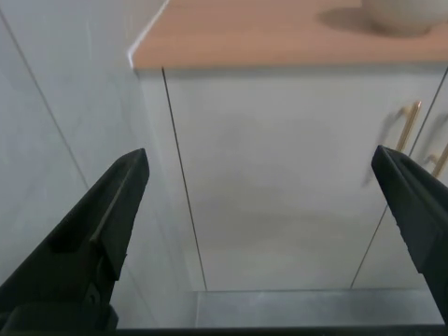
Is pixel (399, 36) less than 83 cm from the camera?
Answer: yes
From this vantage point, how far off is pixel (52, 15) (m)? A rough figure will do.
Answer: 0.21
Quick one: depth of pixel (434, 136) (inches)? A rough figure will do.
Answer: 18
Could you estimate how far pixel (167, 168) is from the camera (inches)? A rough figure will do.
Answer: 20
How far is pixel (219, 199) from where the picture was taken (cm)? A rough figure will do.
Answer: 56
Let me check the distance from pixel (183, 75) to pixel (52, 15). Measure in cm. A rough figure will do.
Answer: 19
